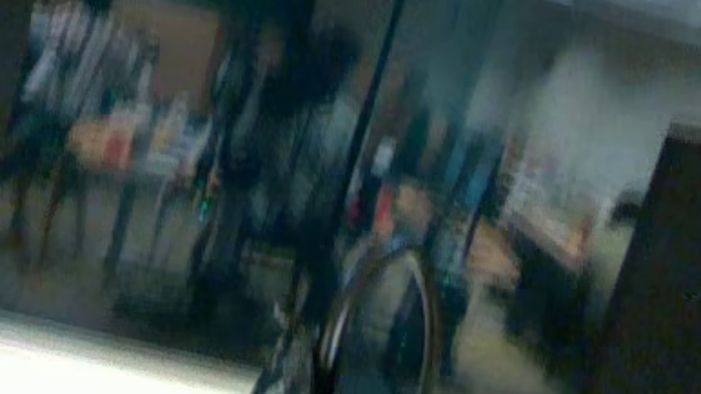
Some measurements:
Q: Where along the depth axis is pixel x=28, y=365, counting from the camera? Tell me briefly.
A: Estimated at 57.7 centimeters.
Q: what depth is pixel x=186, y=33 at
Tell me briefly.
A: Estimated at 82.4 centimeters.
Q: What distance is pixel x=307, y=373 from the camera at? Tell me briefly.
A: The camera is 7.8 centimeters from pixel x=307, y=373.
Q: Is pixel x=313, y=129 less than 50 centimeters away from where the picture was taken? Answer yes or no.
A: no
